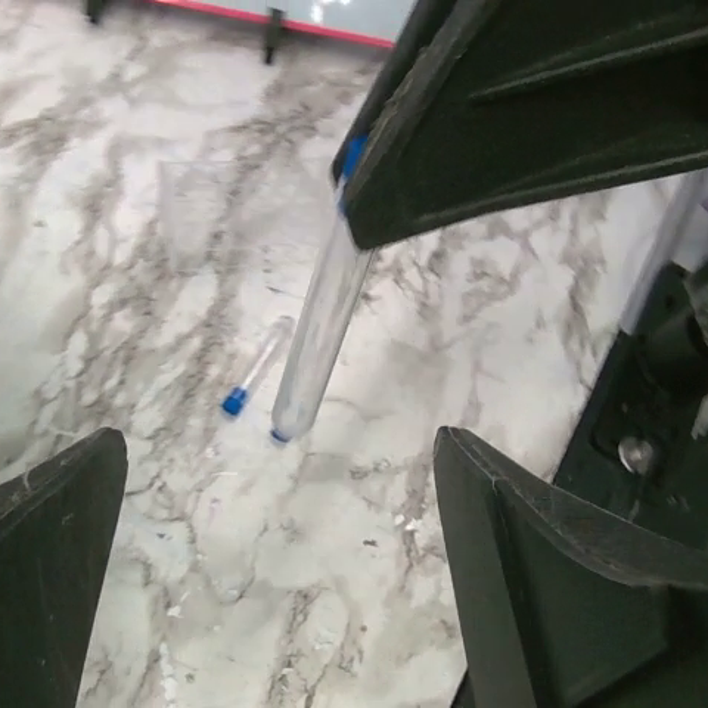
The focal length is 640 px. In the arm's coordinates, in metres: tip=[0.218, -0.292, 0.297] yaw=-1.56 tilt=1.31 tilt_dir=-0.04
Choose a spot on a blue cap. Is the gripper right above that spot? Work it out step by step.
Blue cap: at (236, 398)
Where the gripper would land: (224, 578)
Gap right in the image: about 0.002 m
Gap up in the image: about 0.115 m
Image right, in the arm's axes = (cos(yaw), sin(yaw)) = (cos(-1.56), sin(-1.56)) = (0.011, -1.000)
Image up, in the arm's axes = (-sin(yaw), cos(yaw)) = (1.000, 0.011)
Move = gap right * image right + gap up * image up = 0.002 * (0.011, -1.000) + 0.115 * (1.000, 0.011) = (0.115, -0.001) m
Target = tip + move = (0.218, -0.292) + (0.115, -0.001) = (0.333, -0.293) m
Length of the move = sqrt(0.115^2 + (-0.001)^2) = 0.115 m
Lined up (within 0.02 m)? 0.115 >= 0.02, so no
